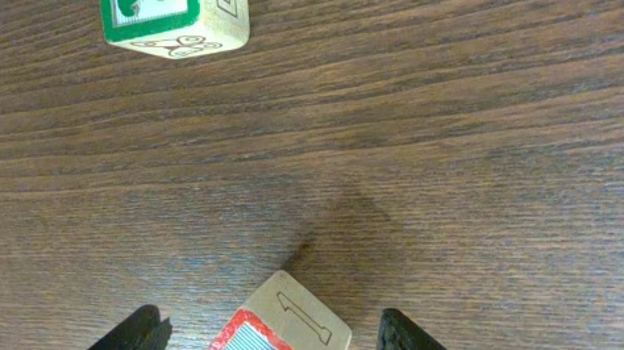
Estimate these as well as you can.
Centering the tool tip on the butterfly drawing near (184,46) calls for a sideways translation of 24 millimeters to the left.
For the arm to point straight at the butterfly drawing near (184,46), its up/down shift in the gripper's own frame is 53 millimeters up.
The butterfly drawing near (184,46) sits 125 millimeters from the camera.
